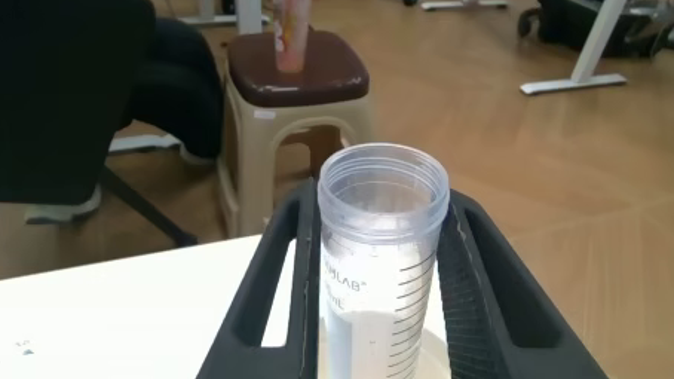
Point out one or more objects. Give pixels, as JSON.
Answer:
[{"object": "emptied tube", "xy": [374, 293]}]

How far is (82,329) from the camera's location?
10.20 inches

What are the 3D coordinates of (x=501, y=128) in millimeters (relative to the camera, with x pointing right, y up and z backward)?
(622, 228, -1839)

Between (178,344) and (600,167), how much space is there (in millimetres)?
1770

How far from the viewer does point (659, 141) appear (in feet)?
6.110

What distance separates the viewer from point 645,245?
55.42 inches

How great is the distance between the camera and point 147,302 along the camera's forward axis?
278mm

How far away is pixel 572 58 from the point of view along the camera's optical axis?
7.836 feet

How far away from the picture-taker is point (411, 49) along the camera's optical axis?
229.0cm

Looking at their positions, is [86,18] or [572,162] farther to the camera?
[572,162]

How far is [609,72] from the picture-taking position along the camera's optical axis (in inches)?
90.73

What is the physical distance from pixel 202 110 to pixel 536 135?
4.091ft

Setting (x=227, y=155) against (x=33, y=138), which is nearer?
(x=33, y=138)

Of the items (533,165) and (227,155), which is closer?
(227,155)

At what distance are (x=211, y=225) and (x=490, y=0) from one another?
229.5 cm

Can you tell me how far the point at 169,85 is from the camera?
107.5cm

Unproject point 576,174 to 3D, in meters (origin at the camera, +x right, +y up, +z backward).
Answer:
(0.826, 0.050, -1.654)

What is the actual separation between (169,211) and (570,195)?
1.248 meters
